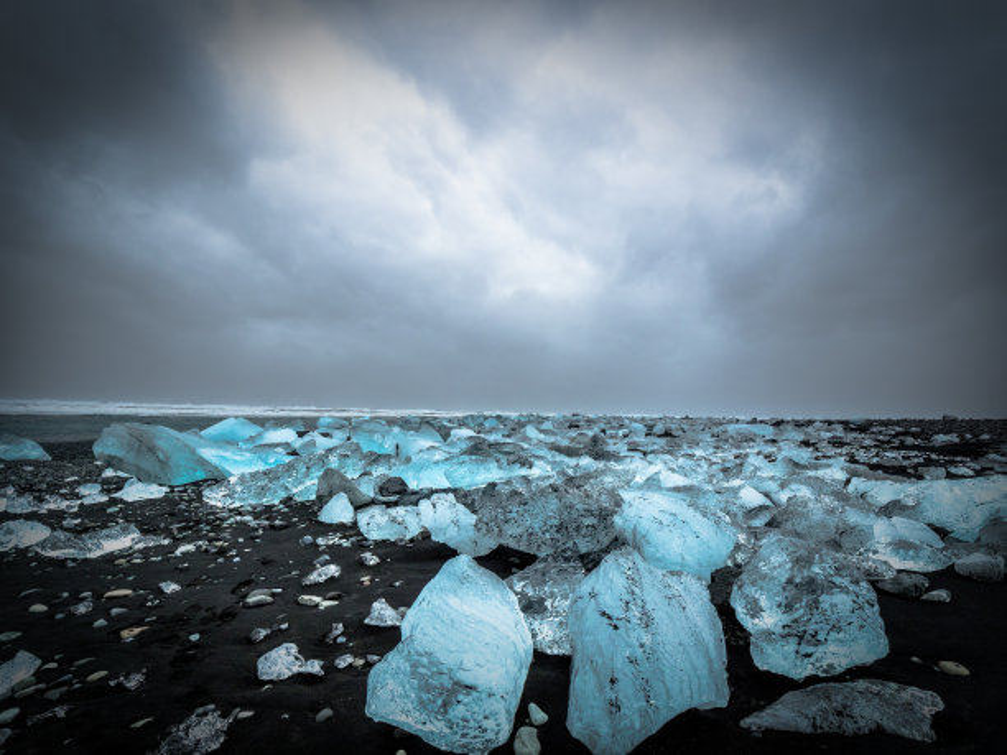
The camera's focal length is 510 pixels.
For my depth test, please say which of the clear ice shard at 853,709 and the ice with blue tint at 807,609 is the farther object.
ice with blue tint
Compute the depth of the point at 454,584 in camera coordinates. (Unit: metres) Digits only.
1.18
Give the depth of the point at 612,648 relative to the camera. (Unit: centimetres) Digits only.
105
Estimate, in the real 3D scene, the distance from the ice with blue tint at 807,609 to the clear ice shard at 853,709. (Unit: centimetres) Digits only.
25
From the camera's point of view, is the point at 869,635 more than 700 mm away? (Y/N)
Y
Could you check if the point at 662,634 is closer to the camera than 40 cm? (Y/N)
N
